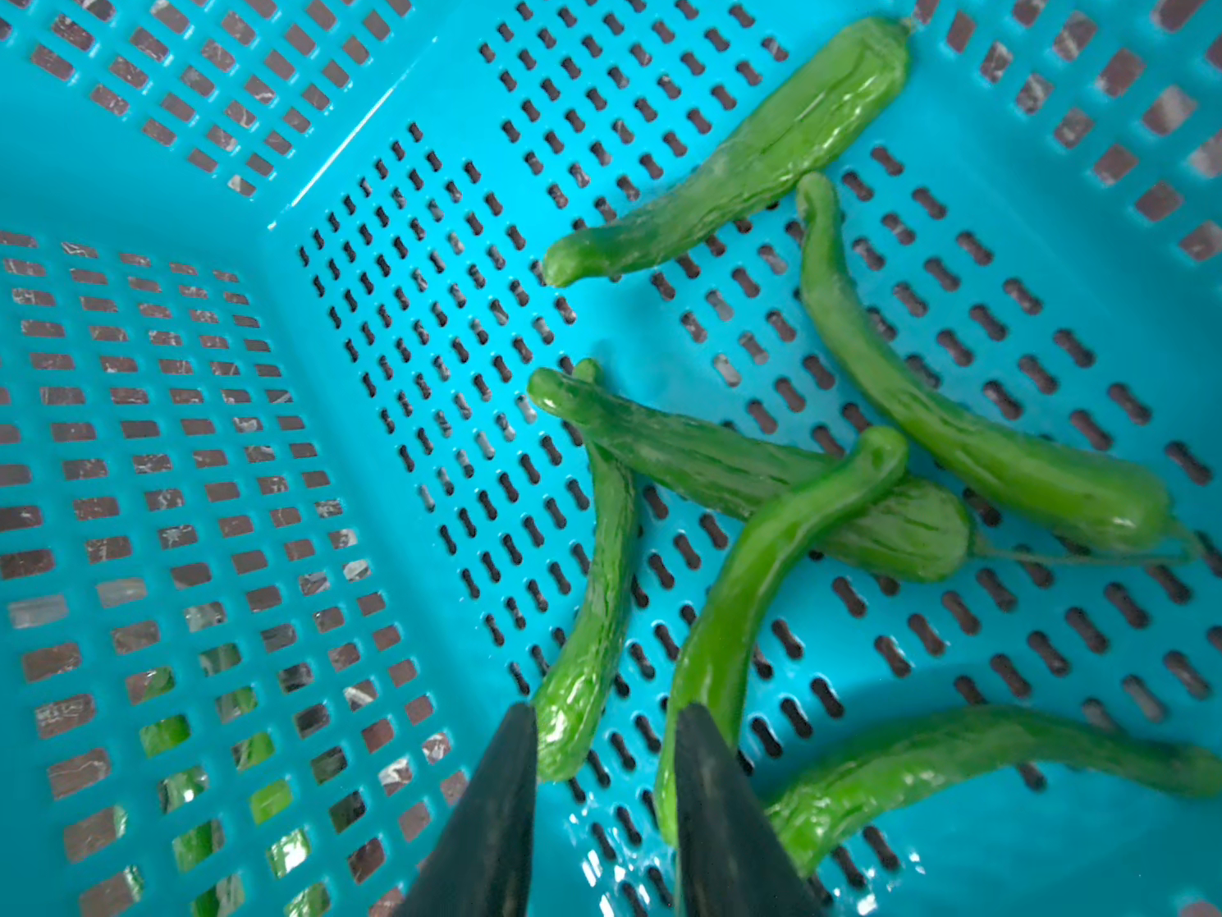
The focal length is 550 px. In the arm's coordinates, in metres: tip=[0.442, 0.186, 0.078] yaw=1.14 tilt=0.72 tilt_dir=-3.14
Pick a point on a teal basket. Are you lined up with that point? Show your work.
Teal basket: pixel (84, 146)
Spot straight below the gripper: (680, 656)
Gap right in the image ≈ -0.172 m
Gap up in the image ≈ 0.141 m
Image right, in the arm's axes = (cos(yaw), sin(yaw)) = (cos(1.14), sin(1.14)) = (0.418, 0.909)
Image up, in the arm's axes = (-sin(yaw), cos(yaw)) = (-0.909, 0.418)
Move = gap right · image right + gap up · image up = -0.172 · (0.418, 0.909) + 0.141 · (-0.909, 0.418) = (-0.200, -0.097) m
Target = tip + move = (0.442, 0.186) + (-0.200, -0.097) = (0.242, 0.089) m
Distance to move = √((-0.200)² + (-0.097)²) = 0.222 m
Lined up (within 0.02 m)? 0.222 ≥ 0.02, so no
